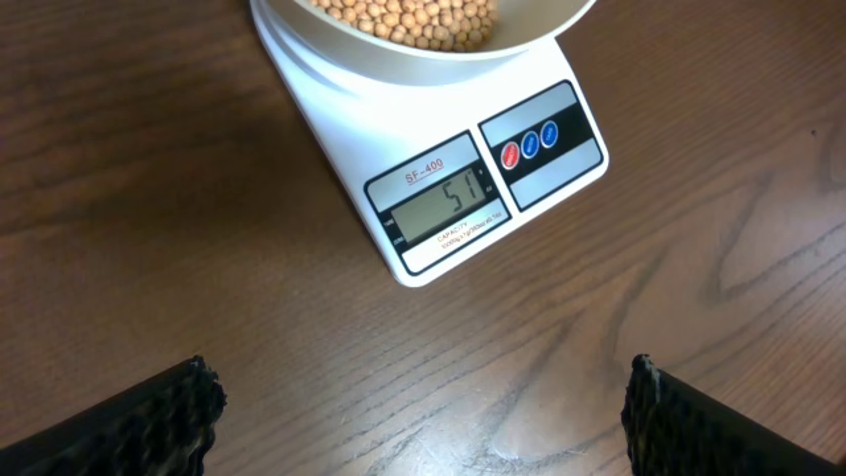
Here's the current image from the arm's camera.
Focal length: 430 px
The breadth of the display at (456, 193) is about 1.9 cm.
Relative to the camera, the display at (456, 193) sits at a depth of 23.1 cm.
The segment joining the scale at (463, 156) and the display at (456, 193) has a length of 2.1 cm.
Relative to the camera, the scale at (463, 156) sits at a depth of 23.2 cm.
